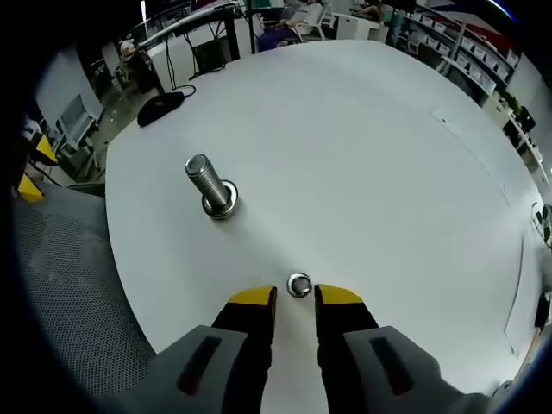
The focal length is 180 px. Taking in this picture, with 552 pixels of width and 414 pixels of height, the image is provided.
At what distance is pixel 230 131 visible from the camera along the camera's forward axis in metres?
0.22

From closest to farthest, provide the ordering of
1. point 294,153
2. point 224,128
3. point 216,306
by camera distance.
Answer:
point 216,306, point 294,153, point 224,128

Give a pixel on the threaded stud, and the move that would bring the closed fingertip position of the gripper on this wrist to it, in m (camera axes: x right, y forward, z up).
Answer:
(210, 186), offset (-0.070, 0.000, 0.070)

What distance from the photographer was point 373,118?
0.23m

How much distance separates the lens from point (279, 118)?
0.23m

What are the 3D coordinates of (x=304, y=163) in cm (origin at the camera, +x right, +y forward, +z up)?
(1.8, 19.1, 4.6)

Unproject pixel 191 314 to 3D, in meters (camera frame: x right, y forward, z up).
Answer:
(-0.088, 0.127, -0.098)

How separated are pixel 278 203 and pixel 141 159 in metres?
0.24

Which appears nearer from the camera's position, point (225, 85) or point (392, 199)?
point (392, 199)

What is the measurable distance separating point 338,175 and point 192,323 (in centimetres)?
20.5

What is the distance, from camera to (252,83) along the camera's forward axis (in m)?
0.28

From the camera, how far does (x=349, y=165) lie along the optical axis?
0.19 m

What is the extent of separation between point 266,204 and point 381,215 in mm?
113

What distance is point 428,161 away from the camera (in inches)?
7.64

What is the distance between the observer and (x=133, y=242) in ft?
0.51

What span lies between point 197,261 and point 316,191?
133 millimetres

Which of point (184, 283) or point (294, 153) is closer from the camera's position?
point (184, 283)

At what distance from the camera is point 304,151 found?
0.20m
